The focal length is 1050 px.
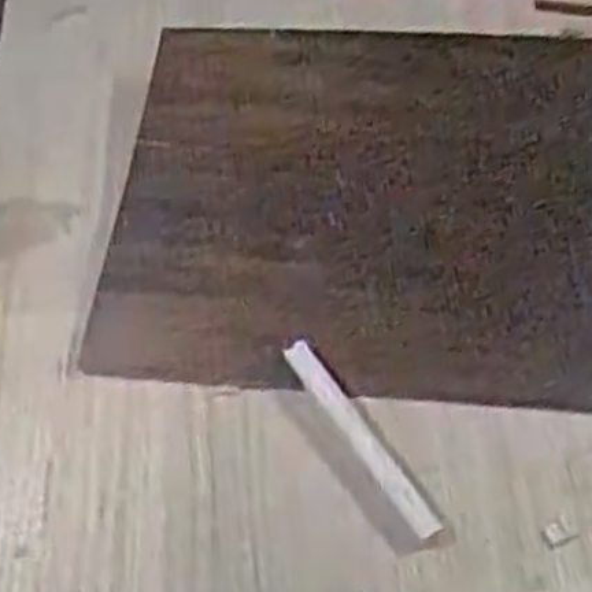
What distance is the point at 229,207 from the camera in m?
0.696

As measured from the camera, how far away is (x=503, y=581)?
1.798 feet

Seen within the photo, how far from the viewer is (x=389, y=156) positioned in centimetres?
68.8

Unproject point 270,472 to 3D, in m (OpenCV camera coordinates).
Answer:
(-0.014, 0.100, 0.609)

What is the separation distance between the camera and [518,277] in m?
0.642

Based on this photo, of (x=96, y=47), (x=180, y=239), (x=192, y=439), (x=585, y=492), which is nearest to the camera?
(x=585, y=492)

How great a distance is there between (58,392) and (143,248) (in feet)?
0.352

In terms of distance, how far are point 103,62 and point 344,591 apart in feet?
1.675

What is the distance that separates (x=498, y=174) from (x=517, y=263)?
2.55 inches

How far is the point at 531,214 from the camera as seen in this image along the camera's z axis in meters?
0.660

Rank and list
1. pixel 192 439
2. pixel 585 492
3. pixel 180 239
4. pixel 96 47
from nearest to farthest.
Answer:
pixel 585 492 → pixel 192 439 → pixel 180 239 → pixel 96 47

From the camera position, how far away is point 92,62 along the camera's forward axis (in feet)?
2.902

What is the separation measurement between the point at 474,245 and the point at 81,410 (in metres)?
0.260

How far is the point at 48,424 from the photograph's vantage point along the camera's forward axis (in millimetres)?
647

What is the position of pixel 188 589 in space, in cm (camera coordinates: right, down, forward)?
(-5.7, 15.8, 58.4)

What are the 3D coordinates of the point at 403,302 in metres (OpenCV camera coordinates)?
(0.067, 0.004, 0.647)

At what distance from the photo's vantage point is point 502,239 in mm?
658

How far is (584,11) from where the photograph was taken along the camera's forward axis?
73.2 centimetres

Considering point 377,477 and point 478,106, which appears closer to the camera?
point 377,477

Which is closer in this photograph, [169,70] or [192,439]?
[192,439]

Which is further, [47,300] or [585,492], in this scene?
[47,300]

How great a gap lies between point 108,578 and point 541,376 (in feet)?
0.881

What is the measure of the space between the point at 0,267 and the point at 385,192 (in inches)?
10.06
